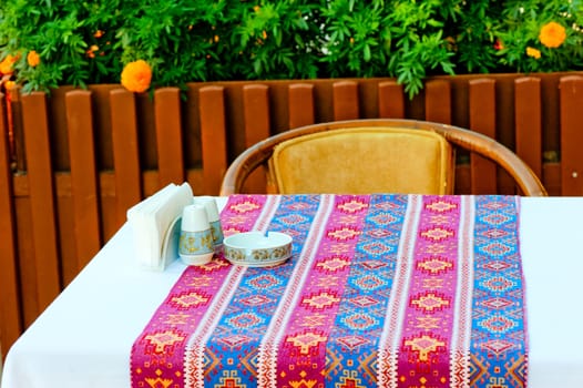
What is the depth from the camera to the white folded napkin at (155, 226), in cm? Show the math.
Edge pixels: (170, 183), (146, 269)
True span across the line of sight ≈ 15.1 cm
Span in pixels = sqrt((170 - 146)^2 + (269 - 183)^2) = 89 px
Focal length ≈ 1190 px
Distance = focal length * true span / span in pixels = 1190 * 15.1 / 89 = 201.9 cm
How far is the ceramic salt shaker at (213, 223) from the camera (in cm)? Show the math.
Edge pixels: (194, 197), (218, 251)
True span across the line of sight ≈ 10.7 cm
Span in pixels = sqrt((218 - 194)^2 + (251 - 197)^2) = 59 px
Distance = focal length * true span / span in pixels = 1190 * 10.7 / 59 = 215.8 cm
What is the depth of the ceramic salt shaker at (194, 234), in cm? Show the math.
Edge pixels: (196, 203), (196, 265)
True span across the line of sight ≈ 10.7 cm
Span in pixels = 265 - 203 = 62 px
Distance = focal length * true span / span in pixels = 1190 * 10.7 / 62 = 205.4 cm
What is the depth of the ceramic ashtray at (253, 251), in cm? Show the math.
Edge pixels: (223, 248), (292, 248)
True span across the line of sight ≈ 11.8 cm
Span in pixels = 292 - 223 = 69 px
Distance = focal length * true span / span in pixels = 1190 * 11.8 / 69 = 203.5 cm
